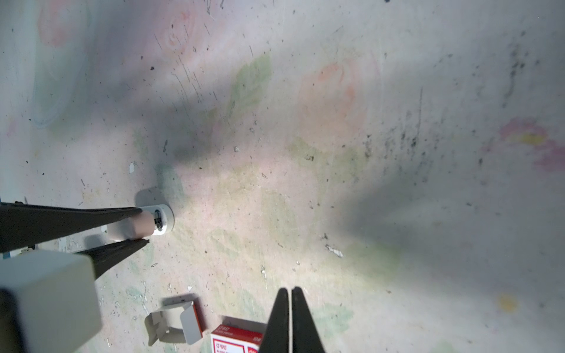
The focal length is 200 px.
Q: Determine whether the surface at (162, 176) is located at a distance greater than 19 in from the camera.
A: no
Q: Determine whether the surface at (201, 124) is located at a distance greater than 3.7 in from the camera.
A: yes
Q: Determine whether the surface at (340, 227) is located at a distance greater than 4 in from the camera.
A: yes
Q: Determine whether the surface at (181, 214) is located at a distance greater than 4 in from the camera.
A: yes
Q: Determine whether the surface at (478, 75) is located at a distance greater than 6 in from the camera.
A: no
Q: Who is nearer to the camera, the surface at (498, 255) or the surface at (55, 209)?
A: It looks like the surface at (498, 255) is nearer.
